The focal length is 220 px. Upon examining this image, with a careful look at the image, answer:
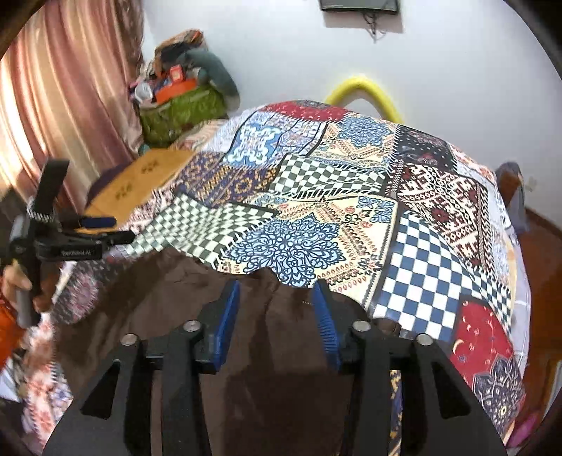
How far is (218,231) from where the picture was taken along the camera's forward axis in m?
0.287

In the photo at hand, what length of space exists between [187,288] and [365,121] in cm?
51.6

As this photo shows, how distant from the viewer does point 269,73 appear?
111.9 centimetres

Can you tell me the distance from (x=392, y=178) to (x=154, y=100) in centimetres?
157.7

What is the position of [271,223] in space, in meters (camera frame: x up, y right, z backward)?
(0.011, -0.005, -0.290)

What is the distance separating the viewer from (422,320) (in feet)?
0.483

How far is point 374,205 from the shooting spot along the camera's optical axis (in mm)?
251

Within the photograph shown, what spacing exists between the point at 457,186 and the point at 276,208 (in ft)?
1.148

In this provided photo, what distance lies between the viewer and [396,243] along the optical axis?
202 mm

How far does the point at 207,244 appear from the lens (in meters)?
0.273

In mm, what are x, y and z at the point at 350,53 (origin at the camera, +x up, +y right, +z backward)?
(953, 399, -805)

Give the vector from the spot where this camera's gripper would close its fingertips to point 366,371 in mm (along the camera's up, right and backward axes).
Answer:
(-6, 27, 77)

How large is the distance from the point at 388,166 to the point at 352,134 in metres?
0.130

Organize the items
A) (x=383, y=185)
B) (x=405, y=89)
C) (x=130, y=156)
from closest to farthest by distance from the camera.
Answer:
(x=383, y=185)
(x=405, y=89)
(x=130, y=156)

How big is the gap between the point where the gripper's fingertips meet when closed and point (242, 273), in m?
0.098

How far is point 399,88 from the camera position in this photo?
2.695 ft

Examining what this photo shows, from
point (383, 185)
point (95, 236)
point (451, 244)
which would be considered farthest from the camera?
point (383, 185)

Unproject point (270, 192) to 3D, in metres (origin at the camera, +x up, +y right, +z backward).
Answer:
(0.072, -0.008, -0.384)

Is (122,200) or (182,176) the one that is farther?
(122,200)

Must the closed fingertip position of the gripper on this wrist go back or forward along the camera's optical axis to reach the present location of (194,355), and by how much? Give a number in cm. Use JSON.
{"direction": "back", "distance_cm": 6.7}

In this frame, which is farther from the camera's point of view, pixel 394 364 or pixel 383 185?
pixel 383 185

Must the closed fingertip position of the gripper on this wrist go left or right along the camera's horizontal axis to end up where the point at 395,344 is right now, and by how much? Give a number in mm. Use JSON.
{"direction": "right", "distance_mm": 46}

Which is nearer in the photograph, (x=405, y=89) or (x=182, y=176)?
(x=182, y=176)

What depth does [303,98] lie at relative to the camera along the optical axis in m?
1.166

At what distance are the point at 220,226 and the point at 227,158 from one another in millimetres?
278

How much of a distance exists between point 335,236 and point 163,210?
14.62 inches

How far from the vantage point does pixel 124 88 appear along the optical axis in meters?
1.122
